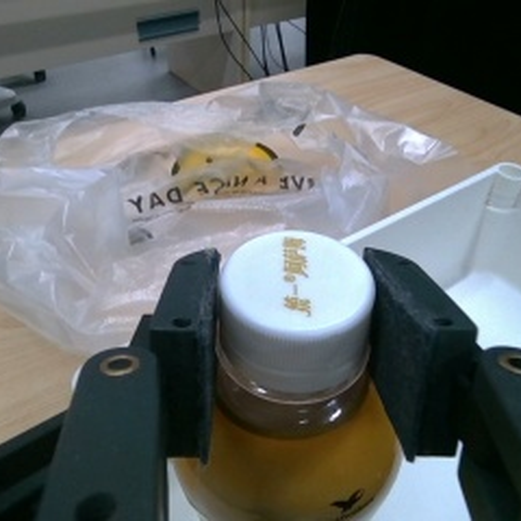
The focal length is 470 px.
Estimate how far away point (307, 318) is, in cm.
8.5
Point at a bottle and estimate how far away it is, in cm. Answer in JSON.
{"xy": [302, 463], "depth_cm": 9.0}
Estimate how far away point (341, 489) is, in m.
0.09
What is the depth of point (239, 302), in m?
0.09
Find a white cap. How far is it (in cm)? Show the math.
Pixel: (296, 287)
Opposite edges: (222, 311), (370, 311)
Size in the image = 370 - 222 = 148 px
Physical size ≈ 2.8 cm
Distance from the camera = focal length * physical size / size in the image = 470 * 2.8 / 148 = 8.9 cm
